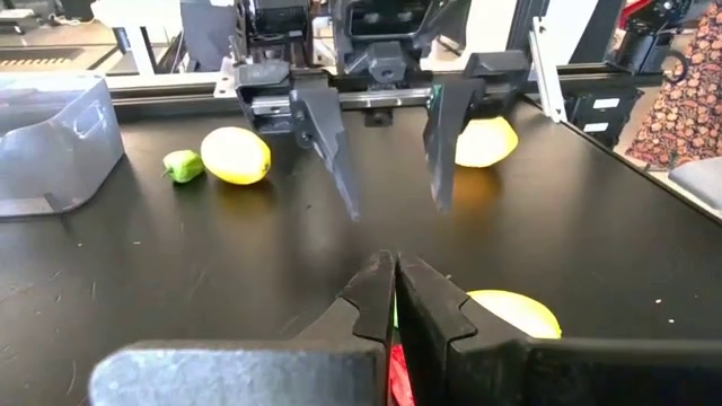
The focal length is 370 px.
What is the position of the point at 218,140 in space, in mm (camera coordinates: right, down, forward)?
(-134, -60, 335)

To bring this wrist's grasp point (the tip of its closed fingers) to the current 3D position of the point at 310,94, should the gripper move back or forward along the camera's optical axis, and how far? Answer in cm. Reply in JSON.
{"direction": "forward", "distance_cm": 10.3}

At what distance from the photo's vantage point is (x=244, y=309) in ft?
0.780

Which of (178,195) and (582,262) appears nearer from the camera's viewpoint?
(582,262)

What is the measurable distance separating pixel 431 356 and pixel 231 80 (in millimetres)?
550

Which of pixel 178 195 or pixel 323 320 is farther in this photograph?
pixel 178 195

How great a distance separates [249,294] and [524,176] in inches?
11.43

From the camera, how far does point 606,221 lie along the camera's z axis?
0.321 metres

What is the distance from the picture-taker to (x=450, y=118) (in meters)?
0.224

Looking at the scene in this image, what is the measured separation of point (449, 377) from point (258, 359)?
3.8 cm

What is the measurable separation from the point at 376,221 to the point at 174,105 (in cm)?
34.0

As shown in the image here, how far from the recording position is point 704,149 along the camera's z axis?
166.4cm

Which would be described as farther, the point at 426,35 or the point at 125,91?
the point at 125,91

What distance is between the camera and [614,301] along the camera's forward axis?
250 millimetres

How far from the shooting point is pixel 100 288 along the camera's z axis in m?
0.249

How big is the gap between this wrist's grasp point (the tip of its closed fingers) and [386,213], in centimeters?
21.4

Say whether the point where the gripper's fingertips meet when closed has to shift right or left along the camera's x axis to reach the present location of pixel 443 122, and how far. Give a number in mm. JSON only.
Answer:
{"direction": "right", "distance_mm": 39}

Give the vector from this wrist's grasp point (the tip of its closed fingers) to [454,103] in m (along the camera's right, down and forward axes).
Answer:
(0.045, -0.082, 0.113)

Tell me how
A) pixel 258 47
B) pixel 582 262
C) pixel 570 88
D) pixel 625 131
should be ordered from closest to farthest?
pixel 582 262, pixel 258 47, pixel 570 88, pixel 625 131

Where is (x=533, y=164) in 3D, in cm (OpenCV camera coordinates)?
(18.6, -4.6, 39.9)

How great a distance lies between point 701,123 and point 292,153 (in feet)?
6.863

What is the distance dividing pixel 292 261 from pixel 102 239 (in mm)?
156

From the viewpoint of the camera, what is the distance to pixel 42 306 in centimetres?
23.6

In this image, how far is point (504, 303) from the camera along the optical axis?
0.191 m

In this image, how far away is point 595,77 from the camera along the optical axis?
0.595m

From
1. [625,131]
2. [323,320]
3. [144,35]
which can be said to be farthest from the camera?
[144,35]

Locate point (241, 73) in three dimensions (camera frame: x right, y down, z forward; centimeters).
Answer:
(-7.2, -7.8, 21.5)
